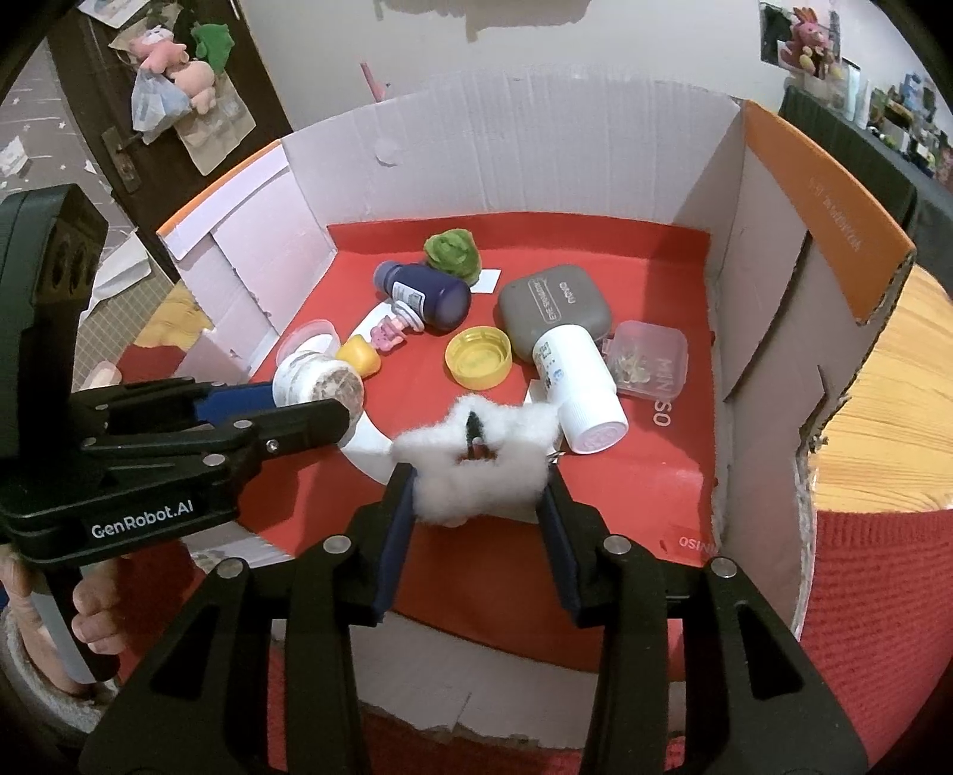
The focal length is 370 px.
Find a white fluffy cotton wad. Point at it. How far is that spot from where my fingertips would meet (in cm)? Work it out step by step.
Where the fingertips would meet: pixel (476, 482), depth ≈ 12.9 cm
White fluffy cotton wad: pixel (476, 465), depth ≈ 10.6 cm
Forward = object depth - fingertip depth = 10.6 - 12.9 = -2.3 cm
Right of the fingertips ≈ 0.0 cm
Down from the fingertips ≈ -1.1 cm
Distance = √(forward² + right² + down²) = √((-2.3)² + 0.0² + (-1.1)²) = 2.5 cm
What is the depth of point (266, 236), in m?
0.198
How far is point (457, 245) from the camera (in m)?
0.183
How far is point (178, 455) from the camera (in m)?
0.078
